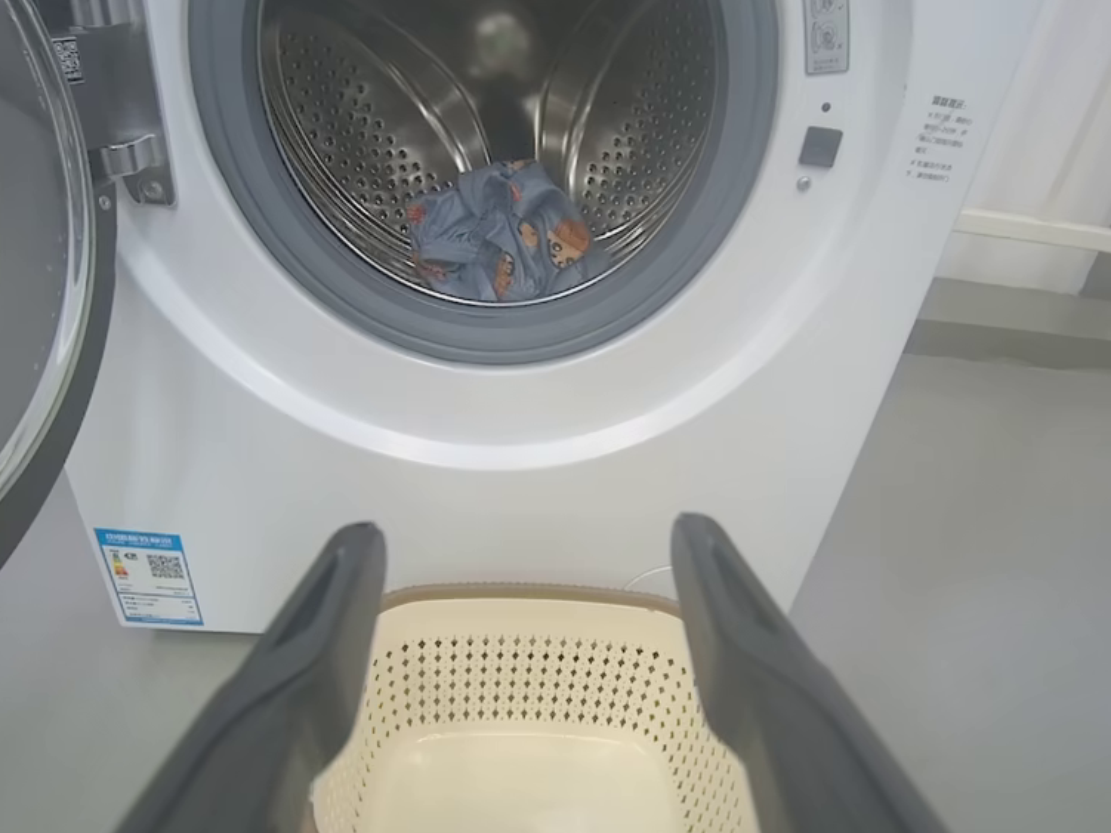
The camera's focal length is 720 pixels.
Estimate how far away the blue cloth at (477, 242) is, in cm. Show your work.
True span: about 14.2 cm
Edges: (414, 262), (579, 211)
Span in pixels = sqrt((579 - 414)^2 + (262 - 211)^2) = 173 px
Distance from the camera = focal length * true span / span in pixels = 720 * 14.2 / 173 = 59.1 cm
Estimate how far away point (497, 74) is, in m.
0.674
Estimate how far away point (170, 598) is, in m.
0.578
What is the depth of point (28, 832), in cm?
47.5
